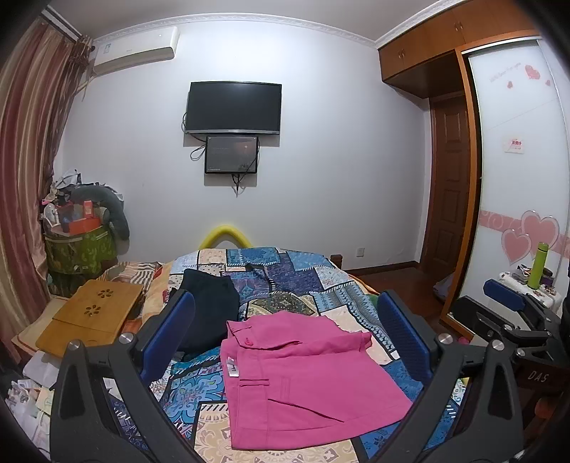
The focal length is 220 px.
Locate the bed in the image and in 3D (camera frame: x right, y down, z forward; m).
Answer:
(285, 274), at (-0.002, 0.189, 0.924)

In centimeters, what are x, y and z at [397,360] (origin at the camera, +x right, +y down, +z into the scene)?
(25.9, 30.2, 39.4)

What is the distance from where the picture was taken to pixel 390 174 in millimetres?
1992

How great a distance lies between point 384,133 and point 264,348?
85.28 inches

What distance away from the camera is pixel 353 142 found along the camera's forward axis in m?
1.810

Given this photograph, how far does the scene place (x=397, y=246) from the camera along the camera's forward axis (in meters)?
2.249

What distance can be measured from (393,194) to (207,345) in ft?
7.076

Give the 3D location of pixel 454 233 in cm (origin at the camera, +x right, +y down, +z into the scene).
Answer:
(174.1, 3.4, 176.3)

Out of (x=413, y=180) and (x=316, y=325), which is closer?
(x=316, y=325)

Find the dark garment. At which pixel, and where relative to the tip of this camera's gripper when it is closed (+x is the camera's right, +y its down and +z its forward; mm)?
[210, 320], offset (-207, 213, 412)

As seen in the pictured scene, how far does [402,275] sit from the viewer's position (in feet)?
7.126

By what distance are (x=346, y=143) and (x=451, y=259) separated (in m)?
1.606

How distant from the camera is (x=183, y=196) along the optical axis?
1576 mm

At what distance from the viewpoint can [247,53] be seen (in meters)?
1.391

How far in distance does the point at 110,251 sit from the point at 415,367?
1.953 metres

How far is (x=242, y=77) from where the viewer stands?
1450 millimetres

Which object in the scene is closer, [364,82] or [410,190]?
[364,82]

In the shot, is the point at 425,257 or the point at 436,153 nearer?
the point at 436,153

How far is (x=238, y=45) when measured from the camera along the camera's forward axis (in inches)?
53.24
